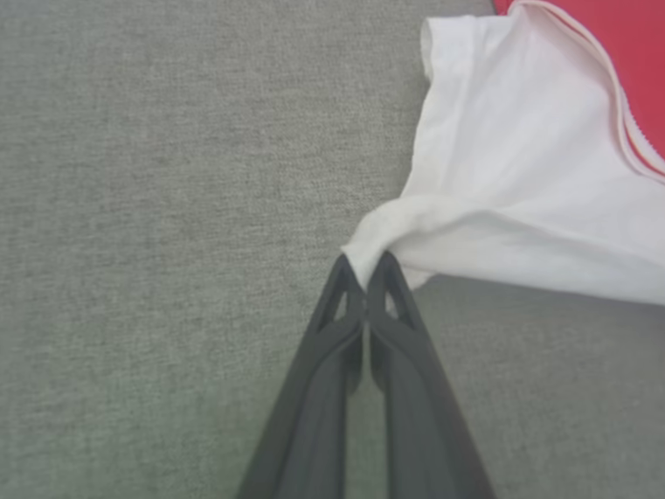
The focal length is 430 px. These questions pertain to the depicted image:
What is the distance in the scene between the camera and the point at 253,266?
13.9cm

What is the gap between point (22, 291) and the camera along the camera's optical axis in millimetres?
138

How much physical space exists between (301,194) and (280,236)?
17mm

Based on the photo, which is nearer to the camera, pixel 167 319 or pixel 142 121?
pixel 167 319

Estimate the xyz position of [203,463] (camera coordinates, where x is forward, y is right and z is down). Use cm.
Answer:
(12.1, -3.5, 5.8)

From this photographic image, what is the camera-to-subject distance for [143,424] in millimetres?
124

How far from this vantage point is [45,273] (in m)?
0.140

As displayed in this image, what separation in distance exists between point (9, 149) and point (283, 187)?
9.8 cm

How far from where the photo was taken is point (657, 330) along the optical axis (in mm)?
133

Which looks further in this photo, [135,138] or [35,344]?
[135,138]

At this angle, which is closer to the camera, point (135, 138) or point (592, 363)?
point (592, 363)

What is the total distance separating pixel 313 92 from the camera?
16.6 cm

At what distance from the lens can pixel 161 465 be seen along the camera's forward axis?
121 millimetres

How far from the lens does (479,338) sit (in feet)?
0.434

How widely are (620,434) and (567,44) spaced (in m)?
0.157

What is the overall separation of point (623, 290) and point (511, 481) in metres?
0.069

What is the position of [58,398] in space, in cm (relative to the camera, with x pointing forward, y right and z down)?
(12.7, -7.6, 4.2)

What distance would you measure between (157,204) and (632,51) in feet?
0.713

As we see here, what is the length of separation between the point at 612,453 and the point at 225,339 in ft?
0.404

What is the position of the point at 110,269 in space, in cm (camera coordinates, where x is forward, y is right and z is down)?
(14.0, -6.8, 0.6)

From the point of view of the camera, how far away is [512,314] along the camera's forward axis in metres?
0.135
